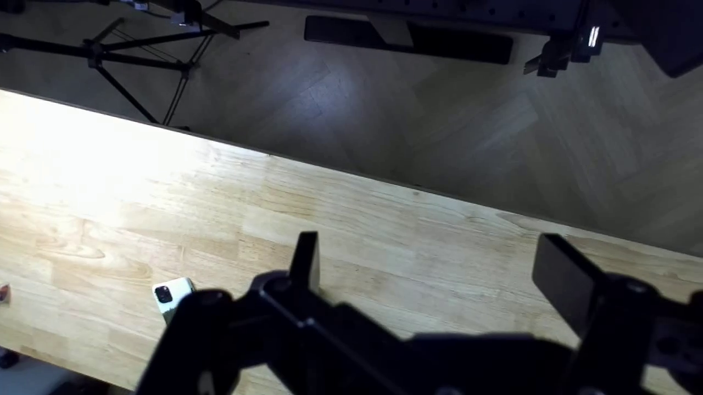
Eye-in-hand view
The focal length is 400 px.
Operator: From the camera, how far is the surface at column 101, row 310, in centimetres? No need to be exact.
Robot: The surface at column 101, row 310 has a depth from the camera of 75 cm.
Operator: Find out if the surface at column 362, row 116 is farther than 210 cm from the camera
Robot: no
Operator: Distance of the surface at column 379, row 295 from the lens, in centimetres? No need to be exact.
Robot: The camera is separated from the surface at column 379, row 295 by 64 cm.
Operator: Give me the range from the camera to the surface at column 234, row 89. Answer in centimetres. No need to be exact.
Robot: The surface at column 234, row 89 appears at a camera distance of 132 cm.
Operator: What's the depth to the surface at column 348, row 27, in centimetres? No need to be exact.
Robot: The surface at column 348, row 27 appears at a camera distance of 118 cm.
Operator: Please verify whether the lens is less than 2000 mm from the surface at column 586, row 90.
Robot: yes
